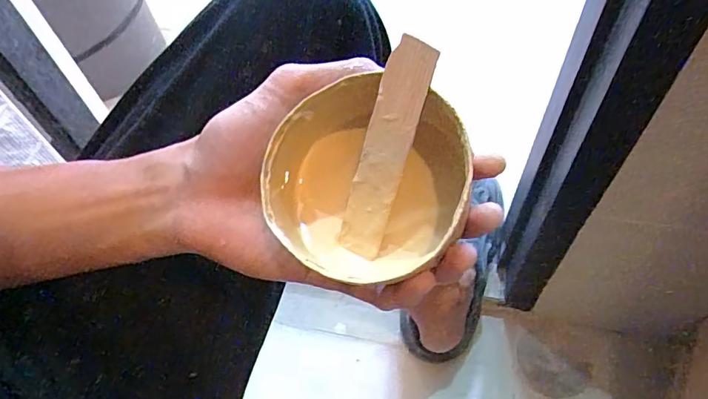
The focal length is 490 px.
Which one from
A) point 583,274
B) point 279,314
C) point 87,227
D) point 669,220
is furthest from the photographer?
point 279,314

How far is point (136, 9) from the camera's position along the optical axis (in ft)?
3.054

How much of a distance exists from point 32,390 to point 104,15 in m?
0.798

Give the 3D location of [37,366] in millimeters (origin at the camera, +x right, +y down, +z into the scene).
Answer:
(-192, 101, 300)

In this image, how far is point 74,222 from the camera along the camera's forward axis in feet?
0.813

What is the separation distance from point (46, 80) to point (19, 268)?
0.425 m

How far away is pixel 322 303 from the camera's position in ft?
2.393

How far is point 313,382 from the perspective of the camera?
67.0cm

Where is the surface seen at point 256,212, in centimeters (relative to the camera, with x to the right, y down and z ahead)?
(-4.5, 0.6, 22.7)

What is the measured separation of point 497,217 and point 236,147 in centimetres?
11.7

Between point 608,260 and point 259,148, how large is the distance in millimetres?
441

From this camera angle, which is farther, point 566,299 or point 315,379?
point 315,379

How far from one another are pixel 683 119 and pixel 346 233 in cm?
28.7

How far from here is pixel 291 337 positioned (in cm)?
70.1

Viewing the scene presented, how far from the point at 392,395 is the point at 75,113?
0.561 meters

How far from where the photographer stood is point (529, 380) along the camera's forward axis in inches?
25.44

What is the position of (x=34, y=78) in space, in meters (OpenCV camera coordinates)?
(-0.380, -0.143, 0.586)

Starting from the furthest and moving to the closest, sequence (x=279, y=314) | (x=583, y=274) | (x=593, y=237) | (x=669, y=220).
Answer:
(x=279, y=314) > (x=583, y=274) > (x=593, y=237) > (x=669, y=220)

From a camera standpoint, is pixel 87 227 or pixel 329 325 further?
pixel 329 325

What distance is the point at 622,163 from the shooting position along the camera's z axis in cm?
40.6

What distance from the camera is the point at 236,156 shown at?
220 millimetres

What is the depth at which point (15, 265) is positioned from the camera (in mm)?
263

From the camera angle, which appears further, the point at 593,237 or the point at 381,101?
the point at 593,237
